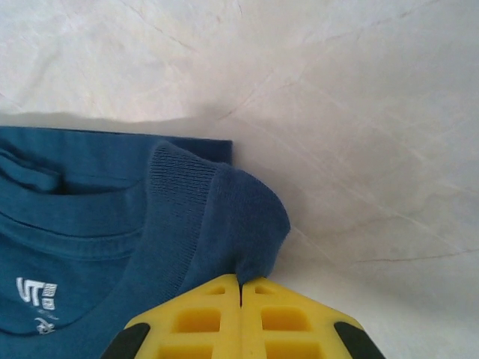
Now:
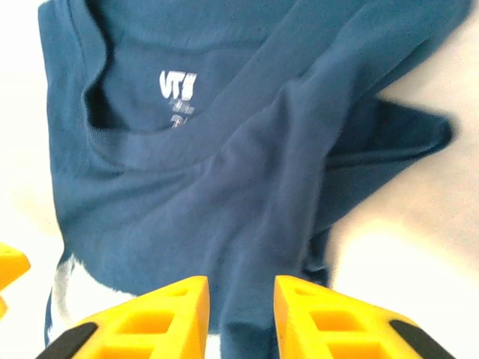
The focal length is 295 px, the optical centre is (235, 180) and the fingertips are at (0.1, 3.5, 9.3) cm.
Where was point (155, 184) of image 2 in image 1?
out of view
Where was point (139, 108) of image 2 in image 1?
[2, 305]
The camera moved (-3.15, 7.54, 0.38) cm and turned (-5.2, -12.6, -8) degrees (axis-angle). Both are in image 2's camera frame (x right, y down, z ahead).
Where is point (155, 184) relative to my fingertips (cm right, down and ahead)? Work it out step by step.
Same point in image 1: out of view, so can't triangulate
Estimated depth ≈ 16.2 cm
Right of the camera = (x − centre x) × depth ÷ focal length = (155 − 235) × 16.2 ÷ 295 = -4.4 cm
Down from the camera = (y − centre y) × depth ÷ focal length = (184 − 180) × 16.2 ÷ 295 = 0.2 cm
From the fingertips = (right, down, depth) − fingertips = (-4.4, 0.2, 16.2) − (0.1, 3.5, 9.3) = (-4.5, -3.3, 6.9) cm
Would the fingertips close on that exact spot? no
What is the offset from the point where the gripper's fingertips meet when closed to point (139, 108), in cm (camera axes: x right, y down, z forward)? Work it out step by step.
Same point in image 1: (2, 305)
Lens distortion: small
Corrected for the turn = (2, 305) rotated by (5.2, 12.6, 8) degrees = (87, 237)
Disparity in y = 237 − 108 = 129 px
Pixels from centre = 237 − 180 = 57 px
Depth = (focal length × move down − pixels from centre × move ahead) ÷ disparity = (295 × 7.54 − 57 × 0.38) ÷ 129 = (2224.3 − 21.66) ÷ 129 = 2202.64 ÷ 129 = 17.1 cm
Right of the camera = (x − centre x) × depth ÷ focal length = (139 − 235) × 17.1 ÷ 295 = -5.6 cm
Down from the camera = (y − centre y) × depth ÷ focal length = (108 − 180) × 17.1 ÷ 295 = -4.2 cm
From the fingertips = (right, down, depth) − fingertips = (-5.6, -4.2, 17.1) − (0.1, 3.5, 9.3) = (-5.7, -7.7, 7.8) cm
Would the fingertips close on that exact spot? no
